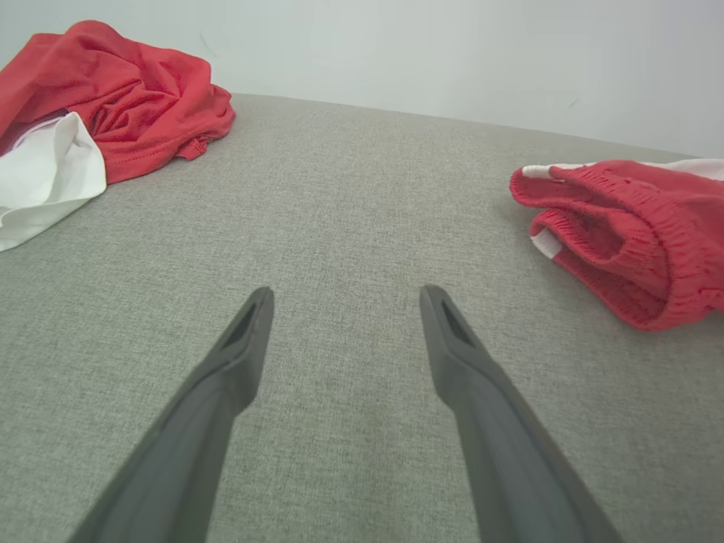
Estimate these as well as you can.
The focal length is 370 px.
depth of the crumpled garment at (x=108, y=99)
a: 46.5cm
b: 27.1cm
b: 27.1cm

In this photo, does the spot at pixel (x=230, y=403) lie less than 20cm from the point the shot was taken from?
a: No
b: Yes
b: Yes

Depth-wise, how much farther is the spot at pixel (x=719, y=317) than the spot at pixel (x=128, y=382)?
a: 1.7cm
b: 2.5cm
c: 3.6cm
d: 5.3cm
d: 5.3cm

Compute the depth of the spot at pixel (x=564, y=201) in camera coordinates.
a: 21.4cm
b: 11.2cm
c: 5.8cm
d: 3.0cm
a: 21.4cm

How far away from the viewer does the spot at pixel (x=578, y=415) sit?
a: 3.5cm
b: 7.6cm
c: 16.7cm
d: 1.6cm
c: 16.7cm

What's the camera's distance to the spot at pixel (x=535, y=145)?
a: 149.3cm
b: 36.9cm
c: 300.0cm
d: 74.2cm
b: 36.9cm

